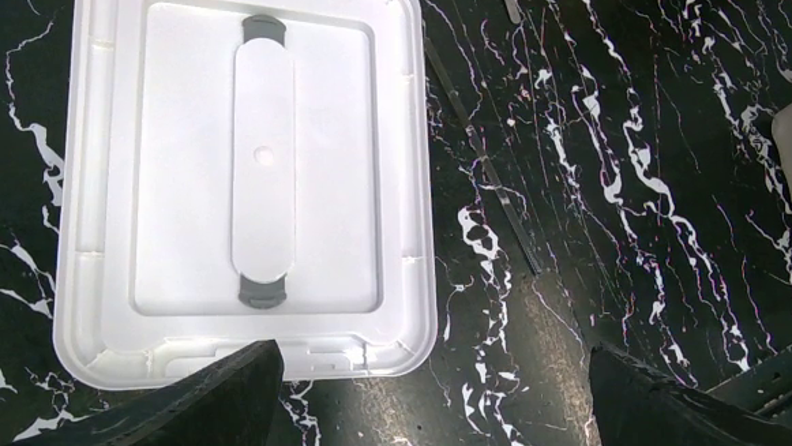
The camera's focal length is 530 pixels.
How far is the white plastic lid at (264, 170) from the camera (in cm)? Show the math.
Physical size ~ 21.9 cm
Endpoints: (66, 170), (428, 170)
Apparent size = 428 - 66 = 362 px
Depth = focal length * physical size / apparent size = 530 * 21.9 / 362 = 32.1 cm
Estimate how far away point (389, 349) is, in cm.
34.7
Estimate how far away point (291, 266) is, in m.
0.342
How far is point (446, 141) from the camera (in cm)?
39.6
